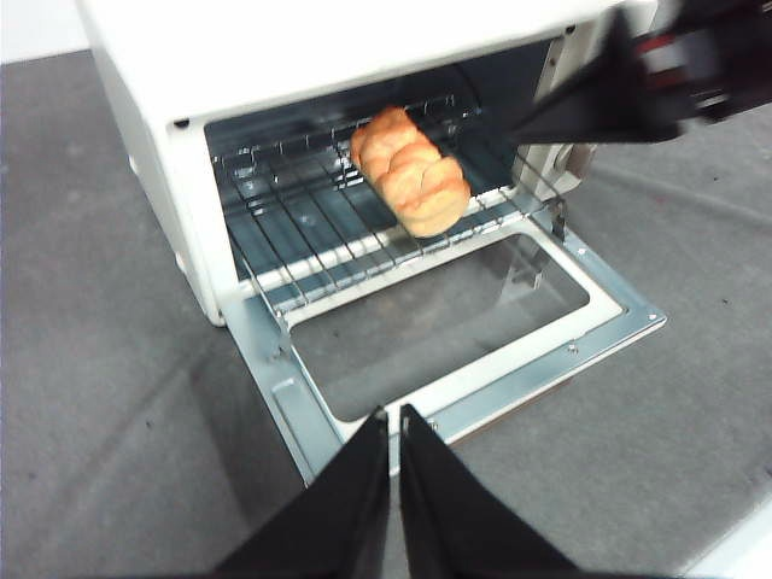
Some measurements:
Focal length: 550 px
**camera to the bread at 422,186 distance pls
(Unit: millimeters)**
Its depth is about 407 mm.

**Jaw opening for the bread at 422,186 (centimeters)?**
Close to 5.8 cm.

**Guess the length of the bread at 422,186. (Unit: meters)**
I'd guess 0.102 m.

